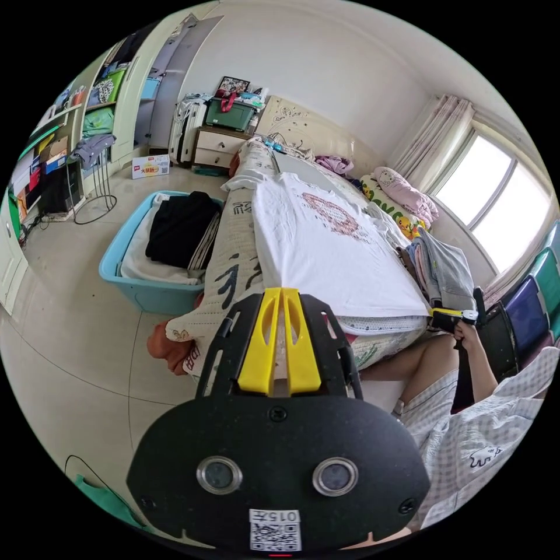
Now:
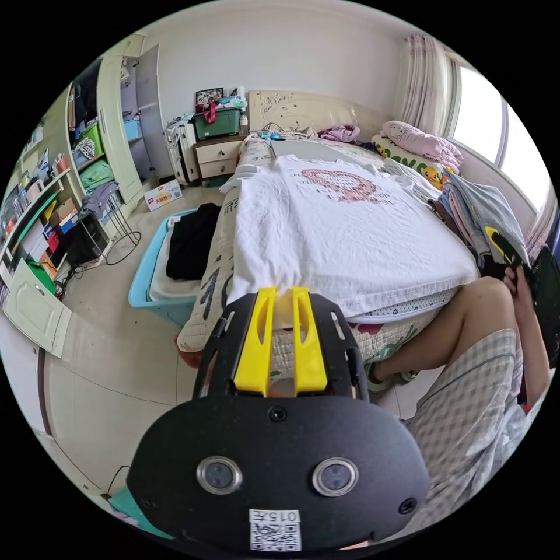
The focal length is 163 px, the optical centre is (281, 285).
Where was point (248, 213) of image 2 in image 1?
[263, 219]
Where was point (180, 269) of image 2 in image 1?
[162, 251]
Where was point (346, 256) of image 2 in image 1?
[338, 280]
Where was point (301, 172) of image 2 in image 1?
[302, 195]
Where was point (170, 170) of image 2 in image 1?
[165, 143]
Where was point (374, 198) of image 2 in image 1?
[356, 235]
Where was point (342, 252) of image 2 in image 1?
[336, 276]
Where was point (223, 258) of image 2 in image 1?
[242, 257]
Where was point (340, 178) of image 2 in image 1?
[332, 210]
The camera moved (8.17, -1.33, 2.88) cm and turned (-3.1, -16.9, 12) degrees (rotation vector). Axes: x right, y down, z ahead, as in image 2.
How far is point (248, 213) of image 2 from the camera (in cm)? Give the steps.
Match in image 1: (263, 219)
Lens distortion: small
Corrected for the turn = (263, 219) rotated by (3.1, 16.9, -12) degrees = (297, 209)
Shift in x = 297 - 248 = 49 px
Pixels from centre = 297 - 281 = 16 px
Depth = (focal length × move right - pixels from centre × move ahead) / shift = (163 × 8.17 - 16 × 2.88) / 49 = (1331.71 - 46.08) / 49 = 1285.63 / 49 = 26.2 cm
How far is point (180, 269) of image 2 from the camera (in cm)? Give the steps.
Match in image 1: (162, 251)
Lens distortion: too large to triangulate
Depth ≈ 46.1 cm
